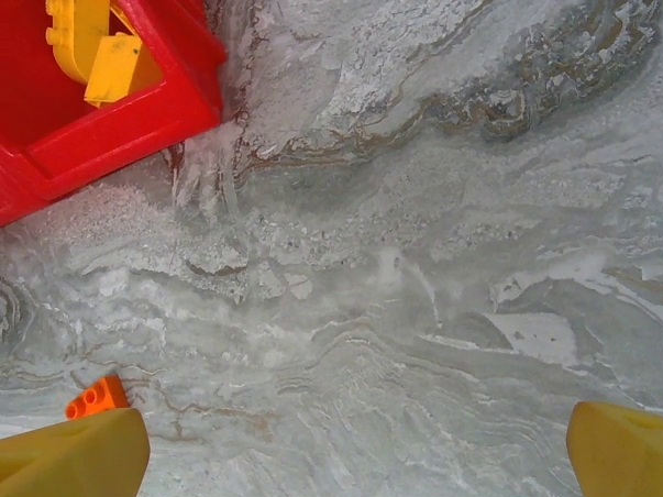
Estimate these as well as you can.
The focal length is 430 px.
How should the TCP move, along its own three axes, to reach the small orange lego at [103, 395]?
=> left: 13.8 centimetres / down: 9.3 centimetres / forward: 11.2 centimetres
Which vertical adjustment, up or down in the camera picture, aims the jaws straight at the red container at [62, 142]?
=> up
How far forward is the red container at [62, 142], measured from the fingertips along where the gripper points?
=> 15.9 centimetres
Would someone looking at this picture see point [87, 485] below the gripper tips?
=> yes
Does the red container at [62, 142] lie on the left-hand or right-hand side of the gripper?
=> left
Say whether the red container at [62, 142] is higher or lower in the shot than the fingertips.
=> higher
